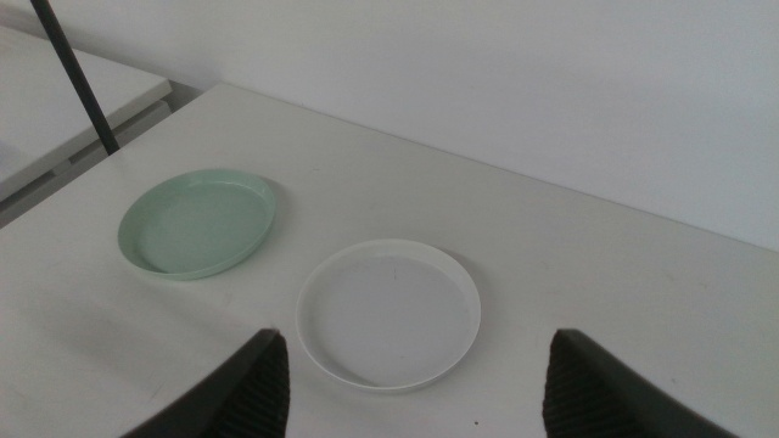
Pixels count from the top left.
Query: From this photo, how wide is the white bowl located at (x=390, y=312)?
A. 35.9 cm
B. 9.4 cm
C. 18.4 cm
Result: C. 18.4 cm
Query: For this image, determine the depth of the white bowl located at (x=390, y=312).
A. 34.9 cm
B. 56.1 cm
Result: B. 56.1 cm
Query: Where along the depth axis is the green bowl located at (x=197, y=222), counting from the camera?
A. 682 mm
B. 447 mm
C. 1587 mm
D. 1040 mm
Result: A. 682 mm
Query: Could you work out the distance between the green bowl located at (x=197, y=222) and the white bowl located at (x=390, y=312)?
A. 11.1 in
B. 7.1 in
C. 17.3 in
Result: A. 11.1 in
